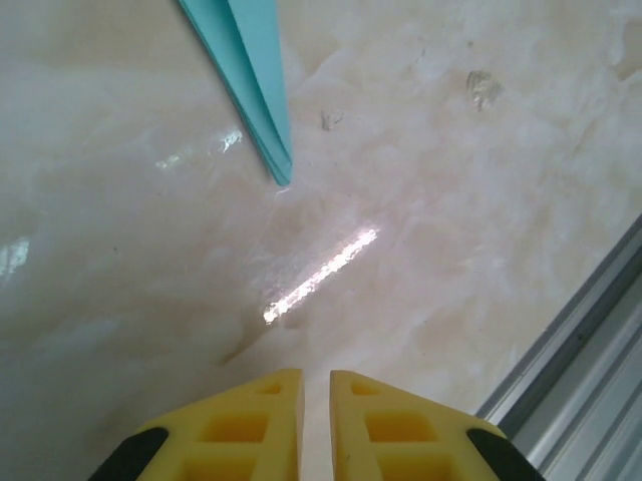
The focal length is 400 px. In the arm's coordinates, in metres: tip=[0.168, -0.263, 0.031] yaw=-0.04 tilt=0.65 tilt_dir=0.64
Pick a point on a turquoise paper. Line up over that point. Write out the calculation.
Turquoise paper: at (237, 30)
Where the gripper would land: (282, 361)
Offset right in the image: about -0.014 m
Offset up in the image: about 0.084 m
Image right, in the arm's axes = (cos(yaw), sin(yaw)) = (cos(-0.04), sin(-0.04)) = (0.999, -0.040)
Image up, in the arm's axes = (-sin(yaw), cos(yaw)) = (0.040, 0.999)
Move = offset right * image right + offset up * image up = -0.014 * (0.999, -0.040) + 0.084 * (0.040, 0.999) = (-0.011, 0.084) m
New position = tip + move = (0.168, -0.263) + (-0.011, 0.084) = (0.157, -0.179) m
Distance to move = sqrt((-0.011)^2 + 0.084^2) = 0.085 m
Already lined up (within 0.02 m)? 0.085 >= 0.02, so no
